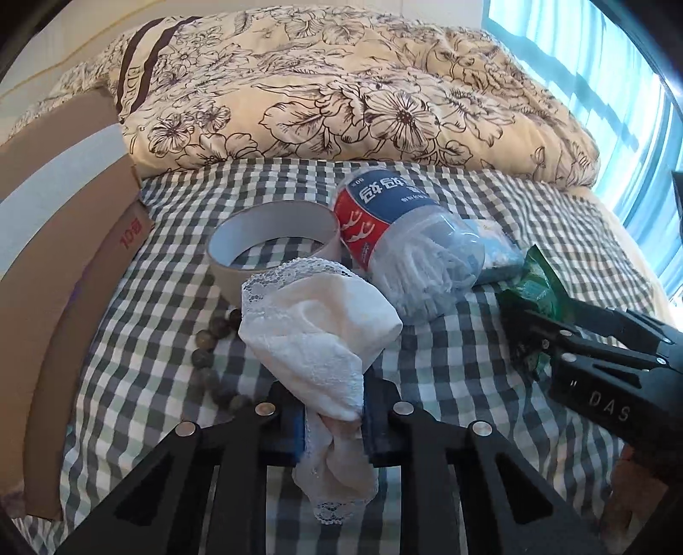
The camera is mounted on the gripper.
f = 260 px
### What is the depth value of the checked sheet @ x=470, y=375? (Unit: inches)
roughly 4.9 inches

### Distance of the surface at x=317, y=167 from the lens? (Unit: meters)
roughly 0.250 meters

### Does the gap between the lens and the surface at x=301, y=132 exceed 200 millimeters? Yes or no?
yes

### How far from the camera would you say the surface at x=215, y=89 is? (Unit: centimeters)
roughly 27.1 centimeters

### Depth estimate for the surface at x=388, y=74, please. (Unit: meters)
roughly 0.266 meters

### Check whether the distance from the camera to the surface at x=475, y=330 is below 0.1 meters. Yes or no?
no

